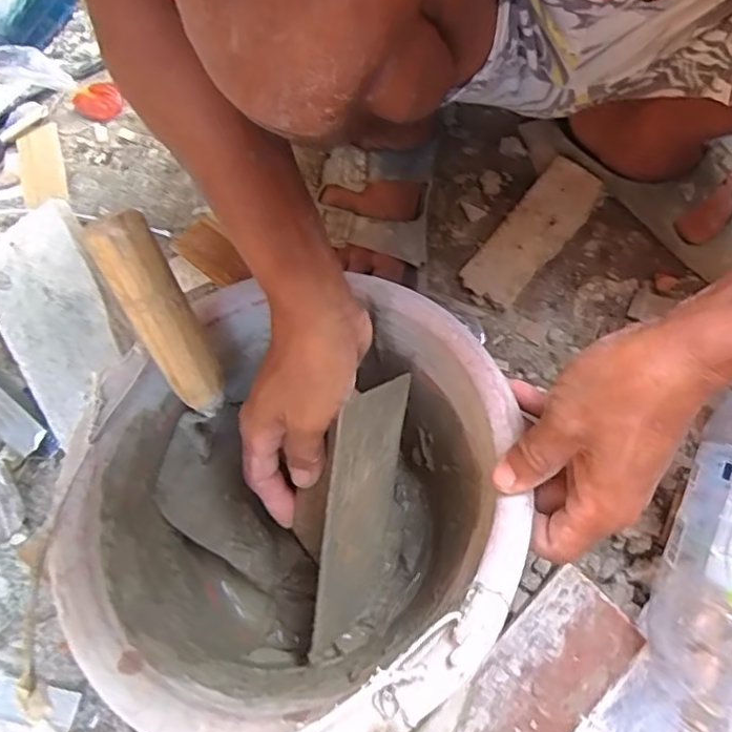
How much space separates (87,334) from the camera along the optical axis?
52.9cm

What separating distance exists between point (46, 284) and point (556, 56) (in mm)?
457

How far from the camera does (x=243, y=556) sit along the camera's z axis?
17.24 inches

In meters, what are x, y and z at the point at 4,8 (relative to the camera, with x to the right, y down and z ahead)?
(-0.365, -0.362, 0.593)

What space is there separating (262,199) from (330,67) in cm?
14.4

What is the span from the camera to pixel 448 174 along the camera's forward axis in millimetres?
599

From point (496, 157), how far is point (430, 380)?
0.301 meters

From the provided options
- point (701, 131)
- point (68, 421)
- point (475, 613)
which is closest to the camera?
point (475, 613)

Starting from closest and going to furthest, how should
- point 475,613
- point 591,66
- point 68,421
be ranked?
point 475,613, point 591,66, point 68,421

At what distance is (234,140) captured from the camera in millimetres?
337

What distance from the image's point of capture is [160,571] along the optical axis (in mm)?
394

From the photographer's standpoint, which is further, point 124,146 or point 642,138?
point 124,146

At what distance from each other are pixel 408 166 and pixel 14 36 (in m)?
0.436

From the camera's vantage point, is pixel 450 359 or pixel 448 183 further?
pixel 448 183

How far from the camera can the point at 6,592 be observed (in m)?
0.518

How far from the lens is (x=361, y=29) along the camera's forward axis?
7.53 inches

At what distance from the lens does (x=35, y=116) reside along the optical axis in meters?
0.598

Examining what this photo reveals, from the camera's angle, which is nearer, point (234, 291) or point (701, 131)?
point (234, 291)

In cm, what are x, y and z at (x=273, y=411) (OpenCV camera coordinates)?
(-5.0, 2.2, 34.9)

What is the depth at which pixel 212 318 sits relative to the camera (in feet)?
1.300

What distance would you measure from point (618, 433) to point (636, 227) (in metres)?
0.360

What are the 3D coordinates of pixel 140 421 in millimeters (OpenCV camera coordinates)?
(-138, 31, 393)

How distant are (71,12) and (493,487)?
26.51 inches
